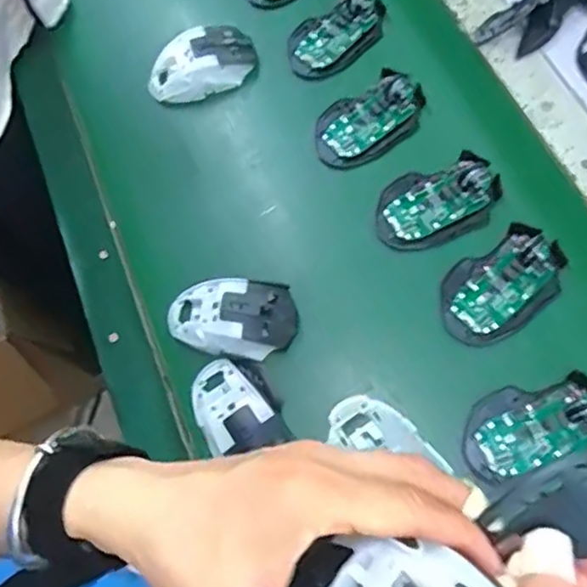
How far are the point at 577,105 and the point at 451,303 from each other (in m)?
0.234

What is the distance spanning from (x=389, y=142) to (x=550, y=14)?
208mm

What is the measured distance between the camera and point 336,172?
62.0 cm

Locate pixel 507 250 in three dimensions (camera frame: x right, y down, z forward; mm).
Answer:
(183, -37, 557)

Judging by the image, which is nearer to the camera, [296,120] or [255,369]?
[255,369]

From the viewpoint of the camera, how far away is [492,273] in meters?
0.555

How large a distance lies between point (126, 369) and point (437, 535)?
1.314ft

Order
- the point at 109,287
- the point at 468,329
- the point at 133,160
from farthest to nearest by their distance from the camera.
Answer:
the point at 133,160 → the point at 109,287 → the point at 468,329

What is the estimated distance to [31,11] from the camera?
72.1cm

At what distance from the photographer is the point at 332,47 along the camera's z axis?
2.194ft

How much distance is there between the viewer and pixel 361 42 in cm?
66.7

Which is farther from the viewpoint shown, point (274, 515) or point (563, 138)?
point (563, 138)

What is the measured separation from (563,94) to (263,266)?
1.077ft

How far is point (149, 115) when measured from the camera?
691 mm

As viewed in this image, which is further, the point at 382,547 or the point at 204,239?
the point at 204,239

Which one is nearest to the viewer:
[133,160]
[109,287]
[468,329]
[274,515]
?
[274,515]

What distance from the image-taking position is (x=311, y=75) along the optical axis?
66.6 cm

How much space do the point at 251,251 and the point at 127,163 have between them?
18.7 cm

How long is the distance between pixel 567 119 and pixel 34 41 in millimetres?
579

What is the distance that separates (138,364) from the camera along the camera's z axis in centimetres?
58.5

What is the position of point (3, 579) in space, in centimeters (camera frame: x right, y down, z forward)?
(-16.6, 16.4, 37.3)

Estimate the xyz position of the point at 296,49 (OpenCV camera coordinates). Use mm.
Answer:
(4, -255, 673)

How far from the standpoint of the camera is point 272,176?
2.072 feet
